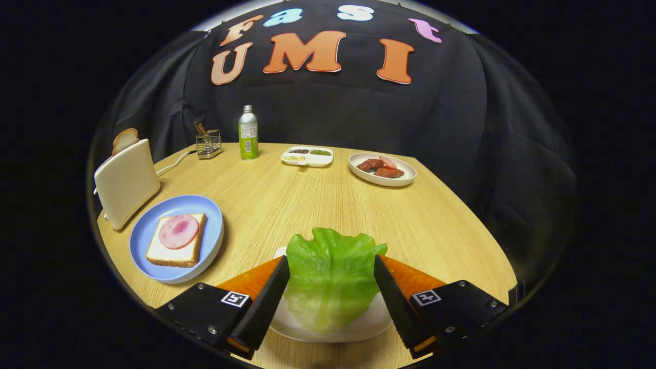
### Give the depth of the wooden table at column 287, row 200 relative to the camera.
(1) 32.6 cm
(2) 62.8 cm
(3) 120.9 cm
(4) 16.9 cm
(1)

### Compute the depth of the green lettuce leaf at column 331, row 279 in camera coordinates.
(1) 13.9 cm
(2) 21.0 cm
(1)

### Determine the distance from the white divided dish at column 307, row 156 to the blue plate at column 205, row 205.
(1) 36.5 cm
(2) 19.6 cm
(1)

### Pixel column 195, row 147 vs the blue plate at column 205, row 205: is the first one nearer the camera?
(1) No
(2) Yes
(1)

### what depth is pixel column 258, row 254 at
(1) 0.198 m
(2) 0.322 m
(1)

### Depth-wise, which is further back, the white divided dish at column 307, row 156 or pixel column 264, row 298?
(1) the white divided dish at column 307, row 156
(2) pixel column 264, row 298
(1)

